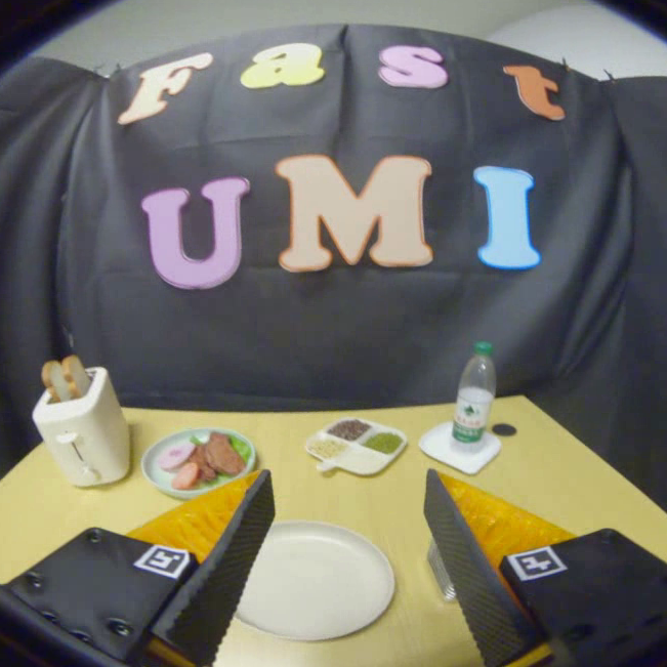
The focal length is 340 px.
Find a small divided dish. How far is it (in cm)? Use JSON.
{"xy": [358, 445], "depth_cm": 59.9}
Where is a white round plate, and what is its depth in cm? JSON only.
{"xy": [321, 583], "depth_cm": 29.1}
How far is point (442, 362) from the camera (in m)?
0.875
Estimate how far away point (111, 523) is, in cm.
32.1
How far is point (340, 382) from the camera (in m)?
0.870
